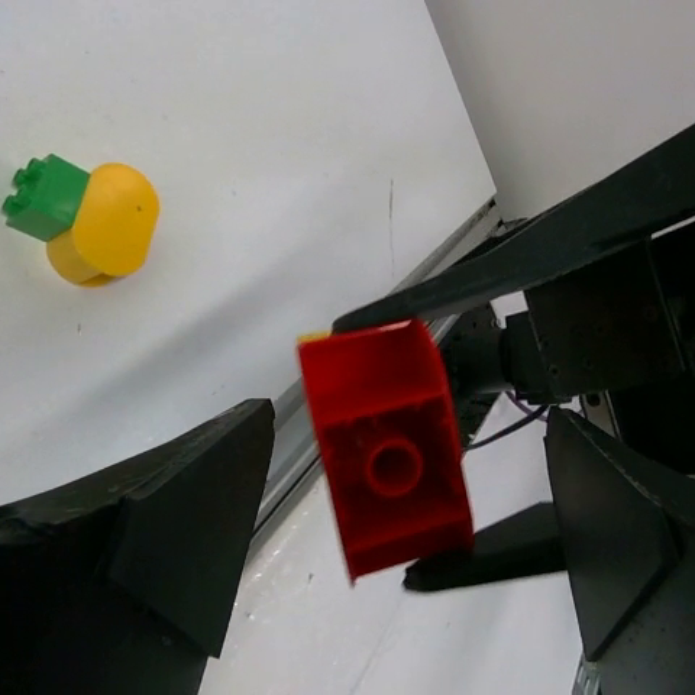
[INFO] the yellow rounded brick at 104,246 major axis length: 6.7 cm
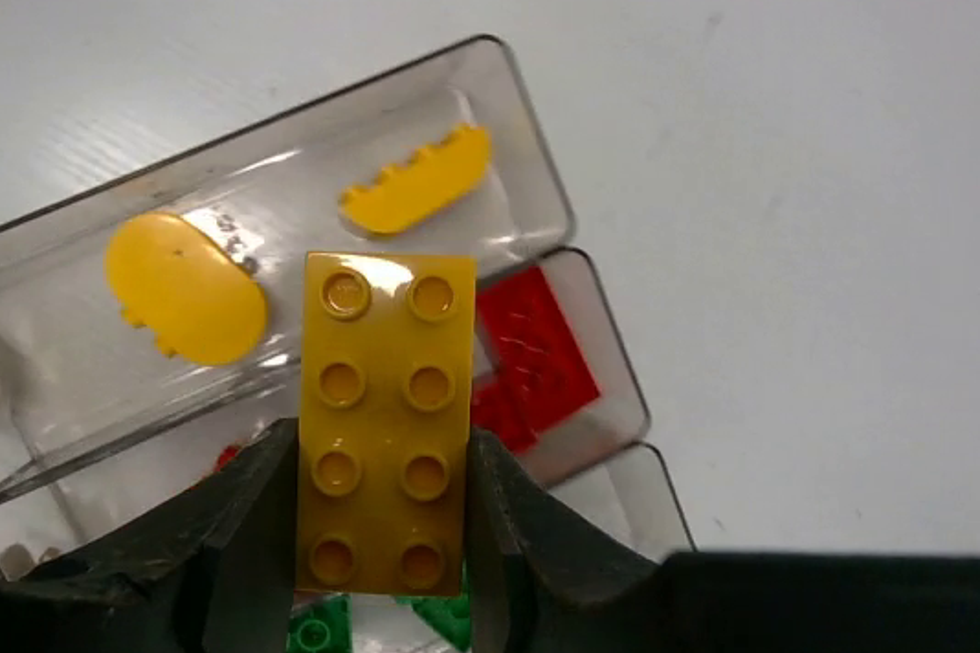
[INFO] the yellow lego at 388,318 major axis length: 6.1 cm
